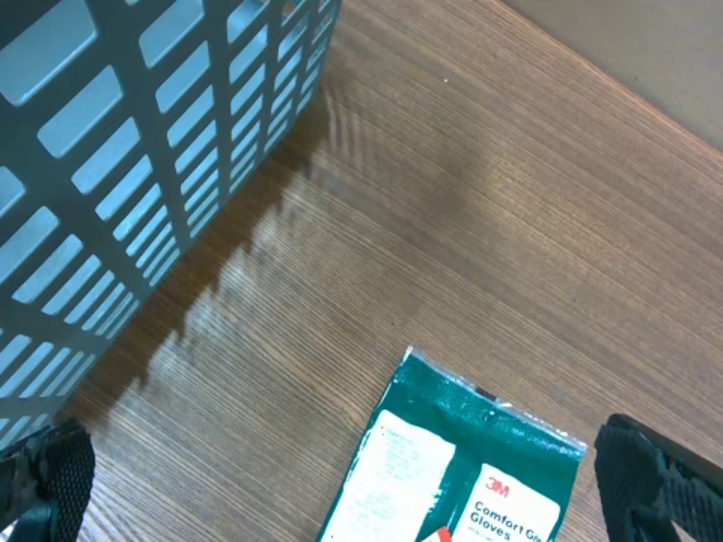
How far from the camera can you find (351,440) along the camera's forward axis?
0.313m

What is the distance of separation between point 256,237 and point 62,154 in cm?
21.6

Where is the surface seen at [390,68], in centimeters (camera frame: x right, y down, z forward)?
(2.4, -17.1, 41.3)

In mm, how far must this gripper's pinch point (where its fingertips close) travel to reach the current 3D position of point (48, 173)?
108

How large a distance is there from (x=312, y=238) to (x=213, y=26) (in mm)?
200

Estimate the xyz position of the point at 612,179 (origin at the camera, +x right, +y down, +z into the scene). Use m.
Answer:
(0.209, -0.076, 0.412)

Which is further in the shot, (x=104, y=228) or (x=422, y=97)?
(x=422, y=97)

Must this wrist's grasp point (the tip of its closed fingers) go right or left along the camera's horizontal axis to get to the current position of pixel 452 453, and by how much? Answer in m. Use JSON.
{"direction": "right", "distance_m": 0.060}

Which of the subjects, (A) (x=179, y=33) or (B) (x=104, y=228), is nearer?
(A) (x=179, y=33)

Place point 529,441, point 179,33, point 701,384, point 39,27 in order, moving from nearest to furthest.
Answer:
point 39,27 → point 179,33 → point 529,441 → point 701,384

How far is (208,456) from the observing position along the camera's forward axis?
0.297 metres

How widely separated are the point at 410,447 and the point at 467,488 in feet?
0.139

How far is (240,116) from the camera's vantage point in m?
0.234

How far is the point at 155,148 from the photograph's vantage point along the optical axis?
0.177 m

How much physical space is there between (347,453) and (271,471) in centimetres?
4.8

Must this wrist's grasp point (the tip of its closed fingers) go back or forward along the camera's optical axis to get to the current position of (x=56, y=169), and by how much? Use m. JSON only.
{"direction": "forward", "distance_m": 0.037}

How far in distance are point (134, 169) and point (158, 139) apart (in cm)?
1.4

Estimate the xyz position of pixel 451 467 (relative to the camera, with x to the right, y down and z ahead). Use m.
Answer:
(0.055, 0.122, 0.304)

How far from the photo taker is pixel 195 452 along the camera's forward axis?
0.296 metres

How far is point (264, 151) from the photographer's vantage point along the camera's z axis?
313 millimetres

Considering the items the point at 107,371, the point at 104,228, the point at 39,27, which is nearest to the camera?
the point at 39,27

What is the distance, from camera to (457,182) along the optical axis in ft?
1.270

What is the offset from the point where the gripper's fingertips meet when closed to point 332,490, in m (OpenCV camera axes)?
(-0.015, 0.102, 0.207)

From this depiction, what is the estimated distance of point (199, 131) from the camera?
20.3 centimetres

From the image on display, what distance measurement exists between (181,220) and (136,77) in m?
0.117

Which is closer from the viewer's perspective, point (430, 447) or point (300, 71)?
point (300, 71)

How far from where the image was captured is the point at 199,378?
31.0 centimetres
